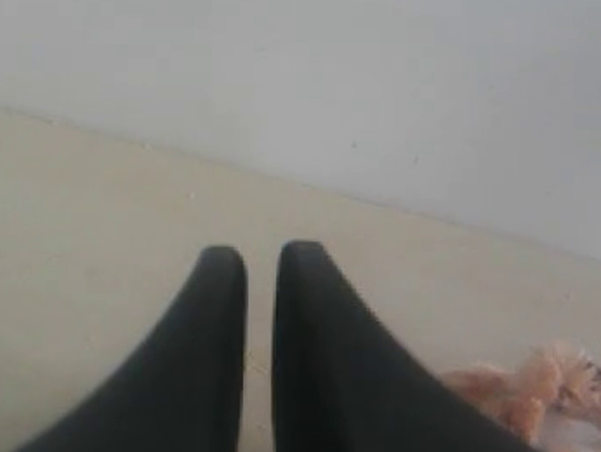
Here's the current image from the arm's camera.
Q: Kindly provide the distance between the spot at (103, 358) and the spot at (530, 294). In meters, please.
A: approx. 0.347 m
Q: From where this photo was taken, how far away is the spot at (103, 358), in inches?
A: approx. 18.3 in
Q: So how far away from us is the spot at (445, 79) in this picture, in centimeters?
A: approx. 67.3 cm
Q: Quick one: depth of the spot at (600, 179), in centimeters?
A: approx. 71.8 cm
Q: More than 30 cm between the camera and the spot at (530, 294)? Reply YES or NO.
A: YES
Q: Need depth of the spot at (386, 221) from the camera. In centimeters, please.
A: approx. 71.1 cm
